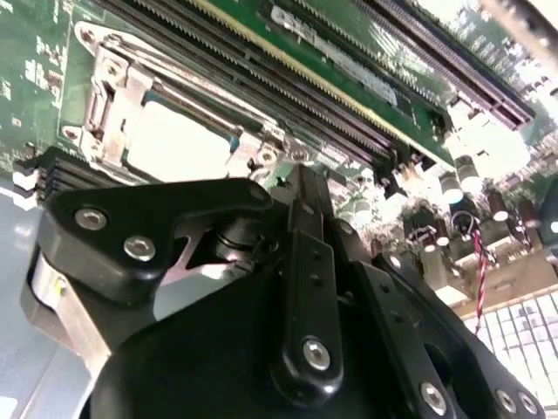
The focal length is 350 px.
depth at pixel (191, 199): 0.095m
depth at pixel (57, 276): 0.071m
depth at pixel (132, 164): 0.165m
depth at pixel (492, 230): 0.166m
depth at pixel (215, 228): 0.105m
